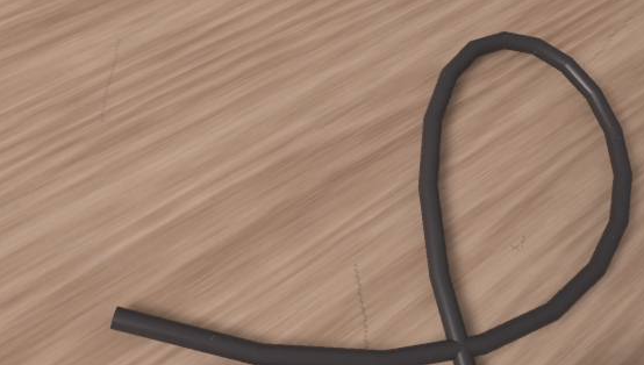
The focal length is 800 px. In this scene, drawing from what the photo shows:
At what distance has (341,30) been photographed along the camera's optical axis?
18.7 centimetres

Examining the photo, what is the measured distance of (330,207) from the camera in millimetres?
166

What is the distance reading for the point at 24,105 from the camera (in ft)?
0.53

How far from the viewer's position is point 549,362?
0.525 feet

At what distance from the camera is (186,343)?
14.3cm

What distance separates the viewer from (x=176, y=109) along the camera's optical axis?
16.8cm

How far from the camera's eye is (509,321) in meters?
0.16

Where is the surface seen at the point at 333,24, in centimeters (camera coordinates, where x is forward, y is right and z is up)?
(18.7, 0.3, 3.7)

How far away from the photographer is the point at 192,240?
0.16 m

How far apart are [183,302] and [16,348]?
29 millimetres

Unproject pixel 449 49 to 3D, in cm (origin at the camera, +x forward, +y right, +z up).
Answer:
(19.1, 3.1, 3.2)

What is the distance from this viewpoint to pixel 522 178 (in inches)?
7.04

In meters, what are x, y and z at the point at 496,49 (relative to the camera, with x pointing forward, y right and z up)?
(0.191, 0.042, 0.032)
